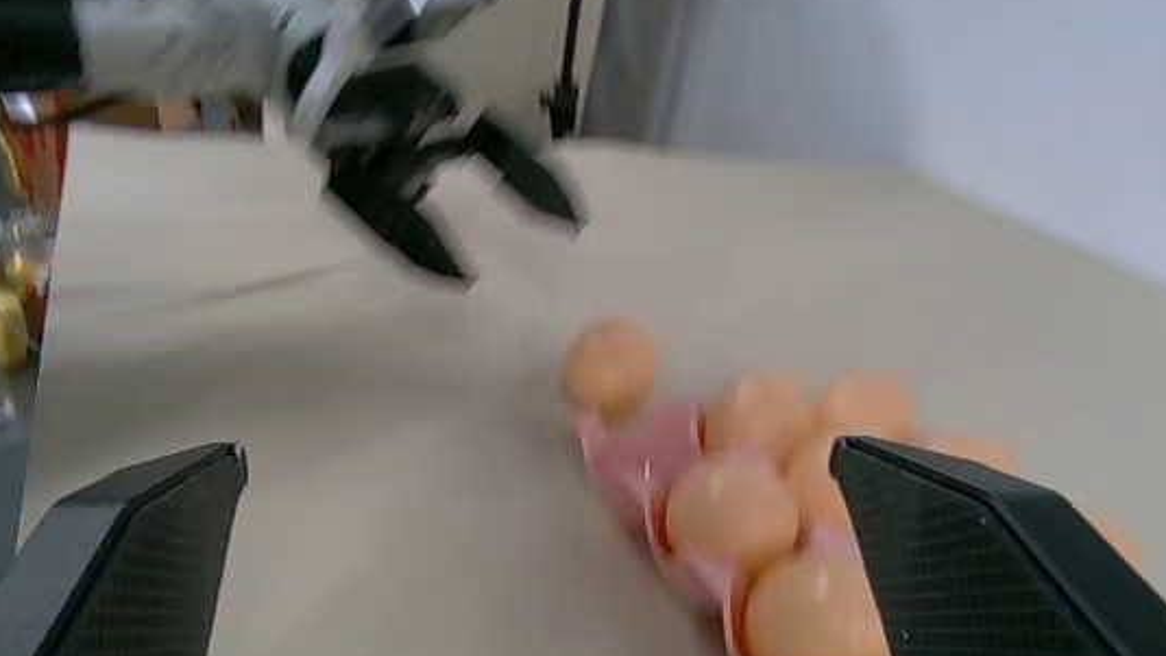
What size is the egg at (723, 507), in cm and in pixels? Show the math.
Real size: about 4.0 cm
Endpoints: (669, 491), (797, 529)
Size in pixels = sqrt((797 - 669)^2 + (529 - 491)^2) = 134 px
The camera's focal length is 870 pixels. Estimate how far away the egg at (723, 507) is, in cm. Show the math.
Depth = focal length * real size / size in pixels = 870 * 4.0 / 134 = 26.0 cm
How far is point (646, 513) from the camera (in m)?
0.283
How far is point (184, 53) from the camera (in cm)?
35.0
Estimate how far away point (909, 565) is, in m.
0.087
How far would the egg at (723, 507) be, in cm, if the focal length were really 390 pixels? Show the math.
Depth = focal length * real size / size in pixels = 390 * 4.0 / 134 = 11.6 cm
